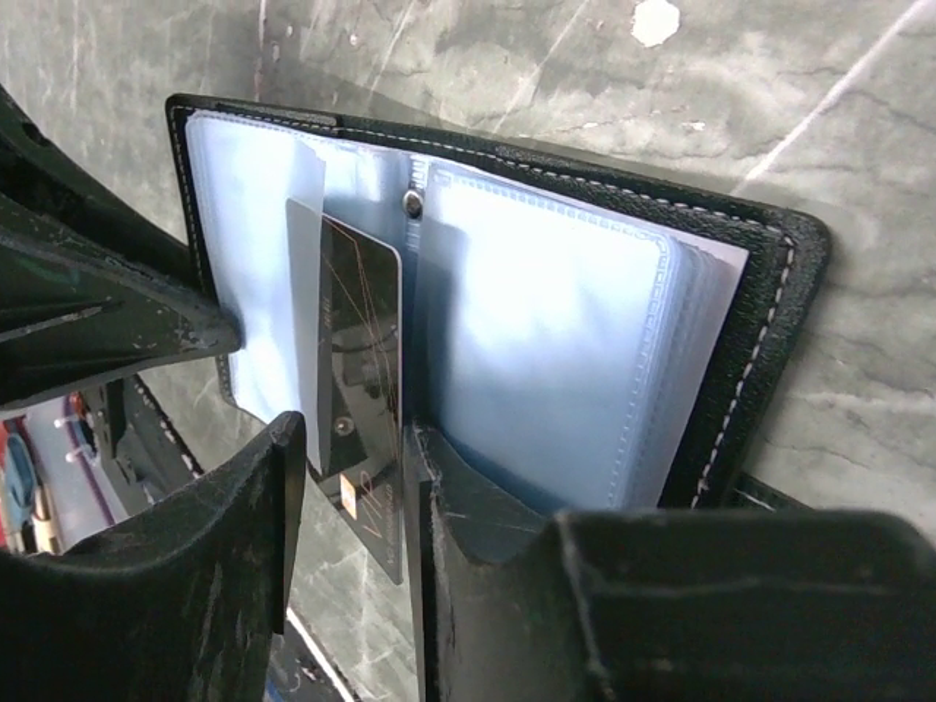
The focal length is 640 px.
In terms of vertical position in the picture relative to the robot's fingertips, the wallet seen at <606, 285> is further up.
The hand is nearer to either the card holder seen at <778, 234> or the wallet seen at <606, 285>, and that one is the wallet.
